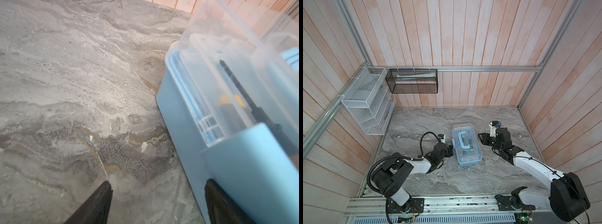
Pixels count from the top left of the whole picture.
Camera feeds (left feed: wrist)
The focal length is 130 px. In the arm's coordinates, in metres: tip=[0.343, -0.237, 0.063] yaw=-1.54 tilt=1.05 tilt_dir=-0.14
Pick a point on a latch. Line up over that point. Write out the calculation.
Latch: pixel (254, 165)
Going straight down, the gripper lands at: (143, 191)
Offset right in the image: about 0.030 m
Offset up in the image: about 0.006 m
Image right, in the arm's axes = (cos(yaw), sin(yaw)) = (cos(-1.54), sin(-1.54)) = (0.031, -1.000)
Image up, in the arm's axes = (-sin(yaw), cos(yaw)) = (1.000, 0.031)
Move = offset right * image right + offset up * image up = 0.030 * (0.031, -1.000) + 0.006 * (1.000, 0.031) = (0.007, -0.030) m
New position = tip + move = (0.343, -0.237) + (0.007, -0.030) = (0.350, -0.267) m
Length of the move = sqrt(0.007^2 + (-0.030)^2) = 0.031 m
Lined up already (within 0.02 m)? 0.031 >= 0.02, so no
